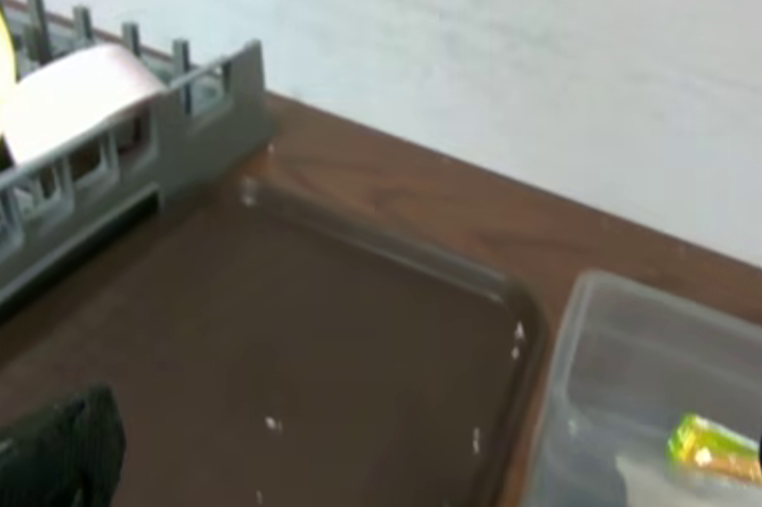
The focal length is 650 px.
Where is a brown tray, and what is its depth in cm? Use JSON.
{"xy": [311, 349], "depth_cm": 42.4}
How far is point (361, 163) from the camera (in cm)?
61.5
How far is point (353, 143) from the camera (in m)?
0.640
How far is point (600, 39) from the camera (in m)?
0.543
